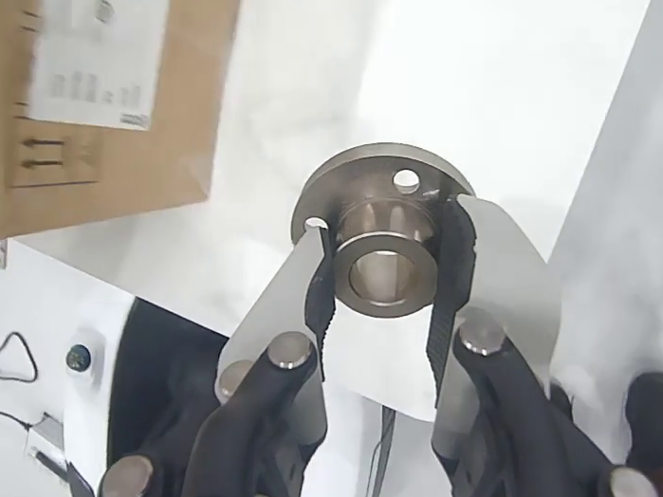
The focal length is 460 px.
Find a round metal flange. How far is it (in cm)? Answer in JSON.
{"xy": [380, 197], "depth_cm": 12.9}
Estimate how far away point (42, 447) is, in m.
1.294
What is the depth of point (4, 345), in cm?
132.0
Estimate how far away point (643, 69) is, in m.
0.790
